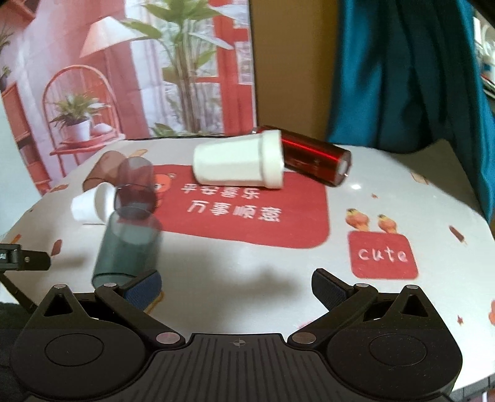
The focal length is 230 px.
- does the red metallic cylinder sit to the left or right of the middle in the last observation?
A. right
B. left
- A.
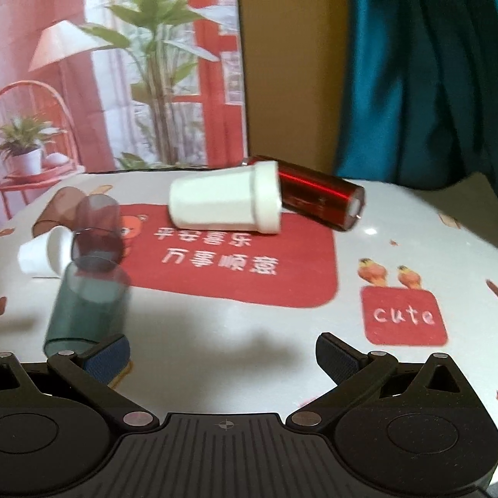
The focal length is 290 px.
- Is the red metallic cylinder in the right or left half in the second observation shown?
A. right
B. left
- A.
